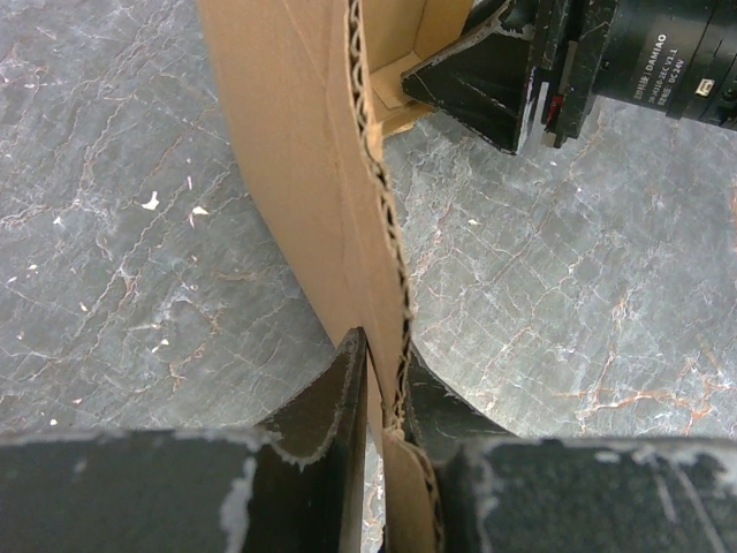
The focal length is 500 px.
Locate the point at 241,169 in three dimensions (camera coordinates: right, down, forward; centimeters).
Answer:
(-6.7, -5.6, 26.4)

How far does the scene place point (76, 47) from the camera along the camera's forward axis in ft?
0.923

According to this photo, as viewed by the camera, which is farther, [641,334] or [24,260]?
[641,334]

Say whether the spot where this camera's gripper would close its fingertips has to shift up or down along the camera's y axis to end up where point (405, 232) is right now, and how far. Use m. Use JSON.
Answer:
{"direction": "up", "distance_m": 0.045}

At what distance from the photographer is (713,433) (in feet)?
0.983

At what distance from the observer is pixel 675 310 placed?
1.031 feet

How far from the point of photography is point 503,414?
279 mm

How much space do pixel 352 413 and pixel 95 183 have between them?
0.786ft

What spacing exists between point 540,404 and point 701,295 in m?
0.141

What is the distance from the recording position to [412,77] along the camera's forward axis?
0.268 m

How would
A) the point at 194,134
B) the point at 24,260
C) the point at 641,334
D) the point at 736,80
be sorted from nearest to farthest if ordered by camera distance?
the point at 736,80, the point at 24,260, the point at 194,134, the point at 641,334

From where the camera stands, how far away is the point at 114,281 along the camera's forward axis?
0.258m

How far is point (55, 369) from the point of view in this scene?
24.4 centimetres

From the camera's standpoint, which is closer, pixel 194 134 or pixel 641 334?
pixel 194 134

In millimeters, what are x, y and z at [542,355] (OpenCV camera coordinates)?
(103, 47, 291)

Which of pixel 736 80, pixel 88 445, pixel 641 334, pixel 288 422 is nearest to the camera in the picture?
pixel 88 445

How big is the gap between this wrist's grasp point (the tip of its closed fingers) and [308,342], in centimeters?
12.5

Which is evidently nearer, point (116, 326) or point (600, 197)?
point (116, 326)

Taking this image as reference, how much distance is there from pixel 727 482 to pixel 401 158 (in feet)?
0.934

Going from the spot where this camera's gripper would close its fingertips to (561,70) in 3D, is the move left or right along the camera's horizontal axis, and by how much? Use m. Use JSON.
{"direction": "right", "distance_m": 0.083}

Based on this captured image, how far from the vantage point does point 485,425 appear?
0.080 m

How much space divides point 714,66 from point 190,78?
0.260 m

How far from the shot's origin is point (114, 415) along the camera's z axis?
244 mm

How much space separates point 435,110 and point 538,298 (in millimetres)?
131

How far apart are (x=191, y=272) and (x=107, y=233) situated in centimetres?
4.7

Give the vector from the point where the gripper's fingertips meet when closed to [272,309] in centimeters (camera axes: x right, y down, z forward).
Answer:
(-5.4, -0.1, 12.0)

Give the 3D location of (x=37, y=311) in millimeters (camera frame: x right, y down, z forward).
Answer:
(-163, 17, 248)
